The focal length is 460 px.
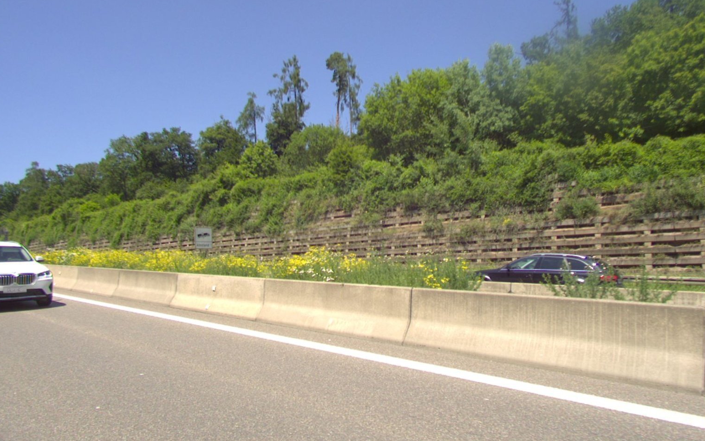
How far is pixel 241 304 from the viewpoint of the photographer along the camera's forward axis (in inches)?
372

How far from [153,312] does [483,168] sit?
26028mm

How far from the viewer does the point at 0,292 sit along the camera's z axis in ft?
39.1

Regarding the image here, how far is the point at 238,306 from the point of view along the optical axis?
944 centimetres

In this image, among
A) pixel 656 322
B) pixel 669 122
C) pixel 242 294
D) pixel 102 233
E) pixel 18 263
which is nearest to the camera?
pixel 656 322

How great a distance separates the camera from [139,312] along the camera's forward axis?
10667 millimetres

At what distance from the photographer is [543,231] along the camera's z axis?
2813 centimetres

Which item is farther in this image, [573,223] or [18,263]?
[573,223]

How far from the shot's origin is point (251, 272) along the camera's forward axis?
10864mm

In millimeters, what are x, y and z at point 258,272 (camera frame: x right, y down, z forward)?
(-2256, 1212, 11082)

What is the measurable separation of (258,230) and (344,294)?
4075cm

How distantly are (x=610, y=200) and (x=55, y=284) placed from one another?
27512 mm

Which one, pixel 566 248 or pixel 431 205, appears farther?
pixel 431 205

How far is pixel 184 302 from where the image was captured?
1089cm

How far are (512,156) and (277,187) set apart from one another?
24263 mm

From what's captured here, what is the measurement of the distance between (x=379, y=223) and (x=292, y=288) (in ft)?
94.0

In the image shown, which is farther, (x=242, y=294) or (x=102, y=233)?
(x=102, y=233)

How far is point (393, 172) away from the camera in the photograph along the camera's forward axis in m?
37.6

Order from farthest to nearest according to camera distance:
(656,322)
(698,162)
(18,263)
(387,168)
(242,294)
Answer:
(387,168) → (698,162) → (18,263) → (242,294) → (656,322)

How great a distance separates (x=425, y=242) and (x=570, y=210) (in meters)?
10.0

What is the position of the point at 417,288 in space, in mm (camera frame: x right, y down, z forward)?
(1135, 1154, 8092)

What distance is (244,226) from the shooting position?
160 ft

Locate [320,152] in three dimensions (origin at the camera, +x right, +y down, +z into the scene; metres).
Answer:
(-3.51, -7.29, 51.46)
